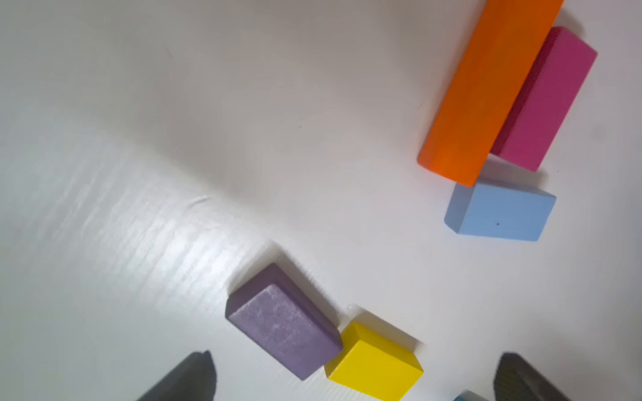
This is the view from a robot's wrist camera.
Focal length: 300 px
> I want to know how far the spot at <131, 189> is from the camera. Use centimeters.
13.0 cm
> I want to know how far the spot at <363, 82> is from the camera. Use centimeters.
13.0 cm
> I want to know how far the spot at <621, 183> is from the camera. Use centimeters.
18.3 cm
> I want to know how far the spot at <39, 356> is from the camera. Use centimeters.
14.9 cm
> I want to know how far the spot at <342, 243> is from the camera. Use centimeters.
15.8 cm
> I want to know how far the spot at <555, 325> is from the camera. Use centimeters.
22.5 cm
